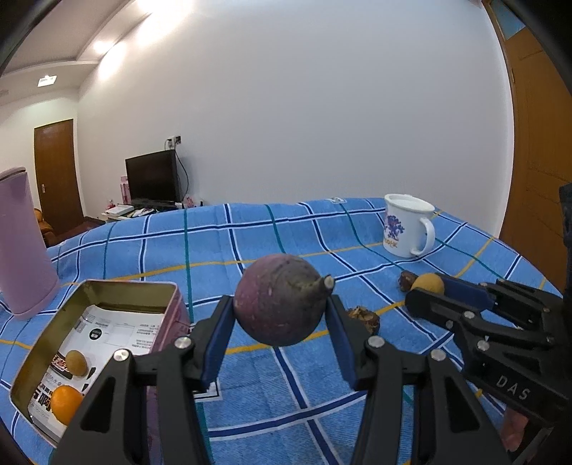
Operator: In terms of depth, which comes first from the camera: the spot at column 302, row 398 or the spot at column 335, row 170? Return JSON.
Robot: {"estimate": "spot at column 302, row 398"}
Operator: Calculate the distance from the spot at column 335, row 170 to the spot at column 369, row 291. (Unit: centimetres) Return JSON.
Robot: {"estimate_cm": 110.4}
Operator: The spot at column 174, row 243 is how far from the camera, in centimetres? Return JSON.
Robot: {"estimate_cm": 33.1}
Operator: Would you say the spot at column 341, row 116 or the spot at column 166, row 205 is farther from the camera? Return JSON.
Robot: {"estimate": "spot at column 166, row 205"}
Operator: The spot at column 402, row 179 — depth, in centimetres? Return JSON.
Robot: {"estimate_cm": 108.4}
Operator: what depth is the spot at column 369, row 291 at
(Unit: centimetres) Return JSON.
Robot: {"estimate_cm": 26.4}
Operator: What's the straight distance from the spot at column 341, row 116 over to the spot at column 174, row 243, in centimetres? Return JSON.
Robot: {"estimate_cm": 117.6}
